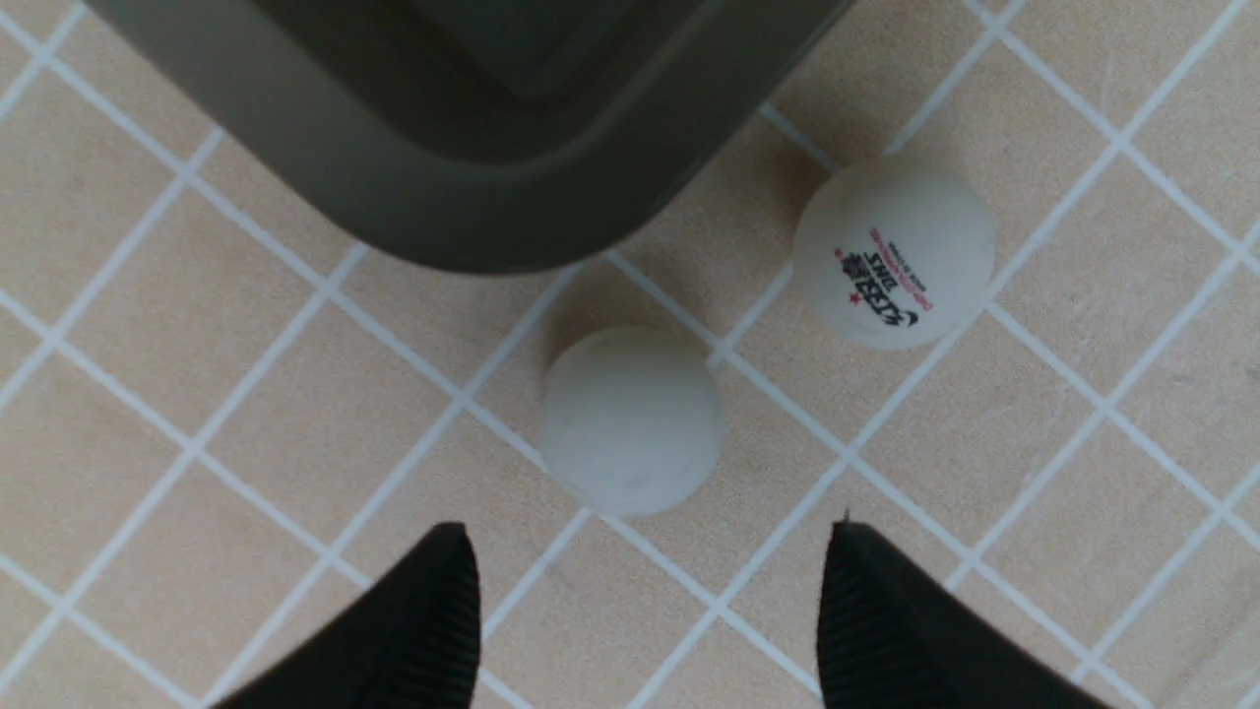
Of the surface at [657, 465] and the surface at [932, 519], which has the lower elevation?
the surface at [932, 519]

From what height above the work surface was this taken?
~20.8 cm

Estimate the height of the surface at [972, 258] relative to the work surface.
~3.6 cm

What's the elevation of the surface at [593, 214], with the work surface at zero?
~9.1 cm

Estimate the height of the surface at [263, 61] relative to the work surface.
~9.0 cm

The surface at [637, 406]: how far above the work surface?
~3.5 cm

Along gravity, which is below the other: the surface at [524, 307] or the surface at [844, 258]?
the surface at [524, 307]

